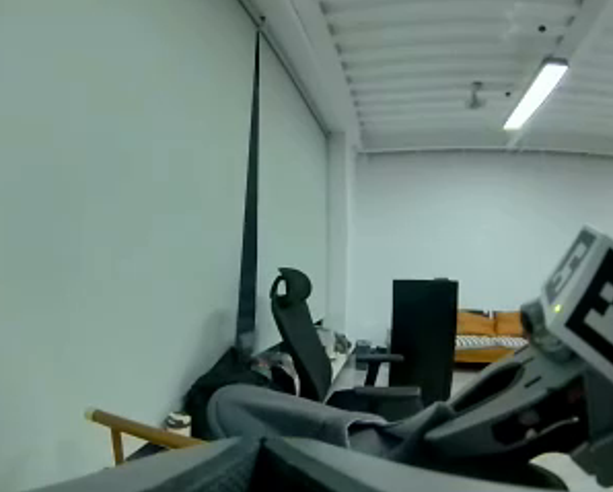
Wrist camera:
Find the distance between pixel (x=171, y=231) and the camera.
Approximately 102.9 cm.
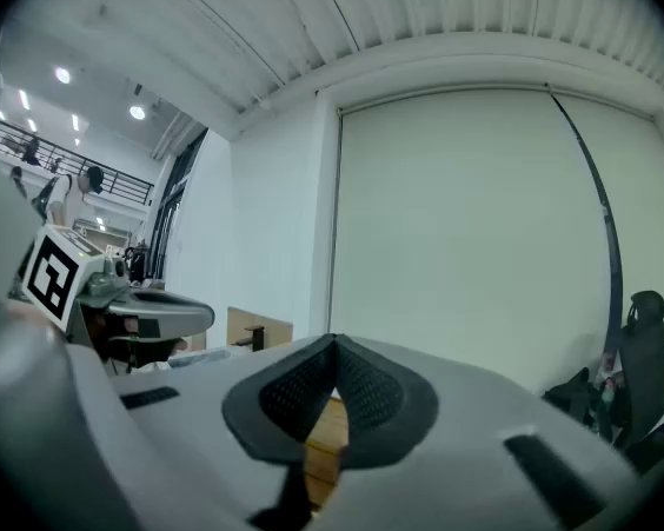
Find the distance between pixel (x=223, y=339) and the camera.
Approximately 117.7 cm.
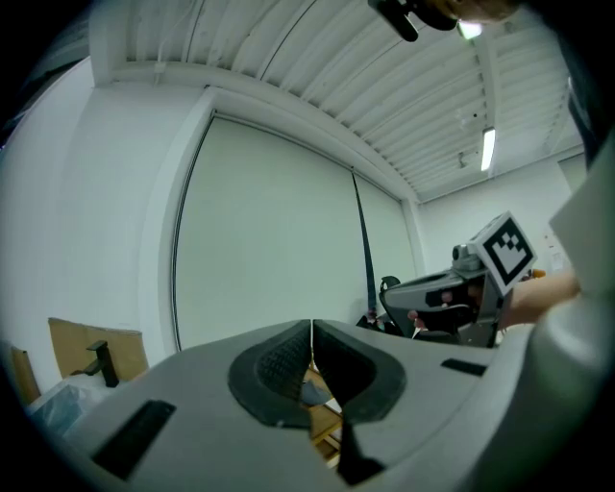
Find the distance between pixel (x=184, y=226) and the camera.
Approximately 66.8 cm.
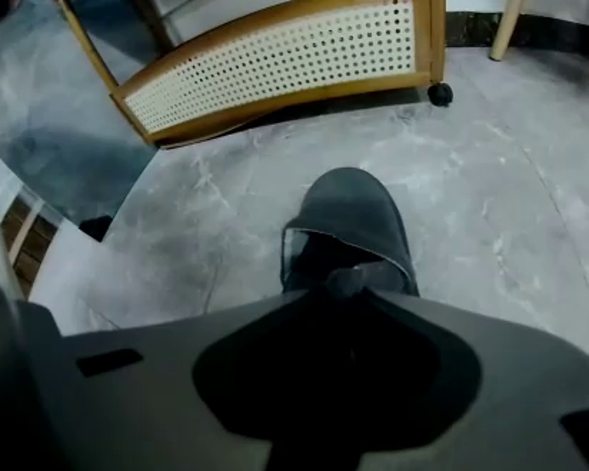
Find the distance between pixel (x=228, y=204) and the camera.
Approximately 33.1 cm.
